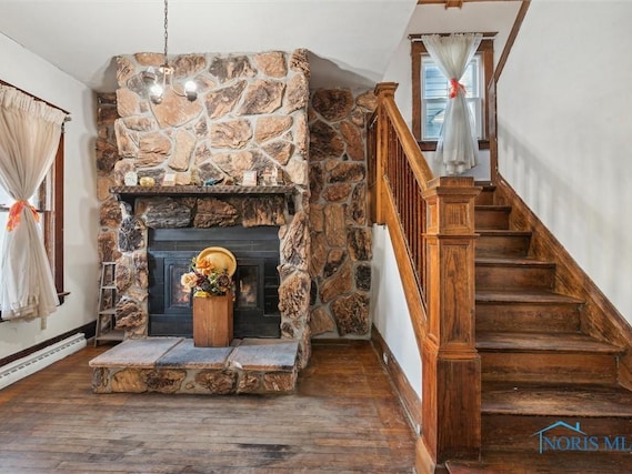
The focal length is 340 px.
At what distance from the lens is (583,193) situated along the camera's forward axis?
2.29 meters

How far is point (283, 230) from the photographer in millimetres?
3068

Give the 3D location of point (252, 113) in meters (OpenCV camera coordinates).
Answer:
(-0.58, -1.13, 3.08)

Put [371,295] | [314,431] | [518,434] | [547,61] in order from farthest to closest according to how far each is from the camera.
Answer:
[371,295] → [547,61] → [314,431] → [518,434]

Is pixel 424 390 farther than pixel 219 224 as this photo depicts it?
No

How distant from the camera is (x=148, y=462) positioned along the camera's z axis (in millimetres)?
1720

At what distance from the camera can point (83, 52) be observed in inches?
116

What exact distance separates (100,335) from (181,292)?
116 centimetres

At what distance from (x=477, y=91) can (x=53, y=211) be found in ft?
15.5

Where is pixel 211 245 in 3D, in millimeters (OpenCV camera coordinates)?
(-964, 82, 3074)

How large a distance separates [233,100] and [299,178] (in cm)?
94

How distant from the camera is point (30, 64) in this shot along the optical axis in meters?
2.88

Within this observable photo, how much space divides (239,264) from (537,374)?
230 centimetres

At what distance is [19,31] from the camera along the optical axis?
8.54 ft

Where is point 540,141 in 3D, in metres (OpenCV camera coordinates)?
(1.74, -0.75, 2.73)

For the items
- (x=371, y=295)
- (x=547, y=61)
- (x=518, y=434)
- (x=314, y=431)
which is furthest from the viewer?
(x=371, y=295)

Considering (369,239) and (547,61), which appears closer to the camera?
(547,61)

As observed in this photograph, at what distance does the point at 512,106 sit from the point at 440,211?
2.23 metres

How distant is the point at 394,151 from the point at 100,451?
276 centimetres

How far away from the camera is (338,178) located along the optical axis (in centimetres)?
377

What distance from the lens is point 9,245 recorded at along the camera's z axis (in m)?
2.51

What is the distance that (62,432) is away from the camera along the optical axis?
1.95 meters

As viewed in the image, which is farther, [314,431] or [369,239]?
[369,239]
